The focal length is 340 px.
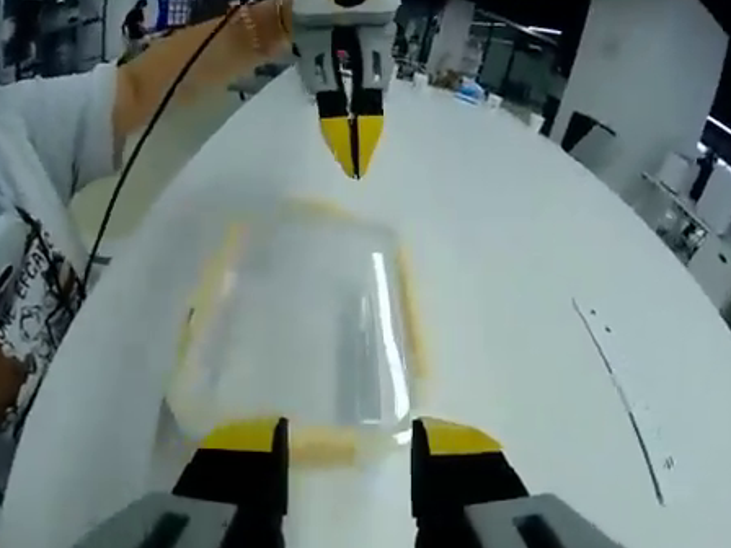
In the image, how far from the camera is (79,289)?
0.29m

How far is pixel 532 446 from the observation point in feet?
0.78

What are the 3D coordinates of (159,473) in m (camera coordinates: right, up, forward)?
(-0.133, -0.132, 0.166)

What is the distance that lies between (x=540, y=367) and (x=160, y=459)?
0.34 metres

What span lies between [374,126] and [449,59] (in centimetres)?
573.7

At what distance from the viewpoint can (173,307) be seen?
27.3 centimetres

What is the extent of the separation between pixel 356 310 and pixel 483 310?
0.460 ft

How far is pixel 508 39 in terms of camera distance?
398.8 cm

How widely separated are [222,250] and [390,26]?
27.6 cm

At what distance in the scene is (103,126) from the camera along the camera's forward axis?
0.956 ft

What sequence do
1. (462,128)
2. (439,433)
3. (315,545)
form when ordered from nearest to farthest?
1. (439,433)
2. (315,545)
3. (462,128)

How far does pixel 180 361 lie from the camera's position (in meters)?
0.24

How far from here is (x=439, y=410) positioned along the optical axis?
0.830 feet

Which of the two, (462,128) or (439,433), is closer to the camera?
(439,433)

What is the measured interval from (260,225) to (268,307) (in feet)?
0.43

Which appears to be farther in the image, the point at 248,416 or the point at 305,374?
the point at 305,374

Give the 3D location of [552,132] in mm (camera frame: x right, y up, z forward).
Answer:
(1966, 1461, 2985)

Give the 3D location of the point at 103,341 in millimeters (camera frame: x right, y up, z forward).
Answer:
(-222, -59, 225)

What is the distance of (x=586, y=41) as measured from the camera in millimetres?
2270

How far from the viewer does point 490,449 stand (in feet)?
0.28

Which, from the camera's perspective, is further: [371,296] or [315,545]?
[371,296]

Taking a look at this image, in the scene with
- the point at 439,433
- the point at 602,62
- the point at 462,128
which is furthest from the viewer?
the point at 602,62

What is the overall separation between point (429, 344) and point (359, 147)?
18.1cm
